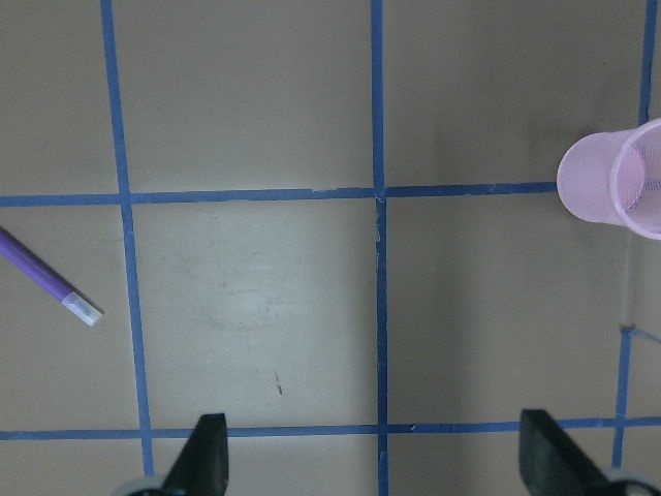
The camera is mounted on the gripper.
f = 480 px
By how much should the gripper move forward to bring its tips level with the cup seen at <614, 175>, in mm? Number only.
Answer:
199
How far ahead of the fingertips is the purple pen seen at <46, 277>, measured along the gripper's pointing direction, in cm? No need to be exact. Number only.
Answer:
30
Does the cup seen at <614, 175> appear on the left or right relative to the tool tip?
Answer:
right
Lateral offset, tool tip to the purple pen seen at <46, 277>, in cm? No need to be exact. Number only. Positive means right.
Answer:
-29
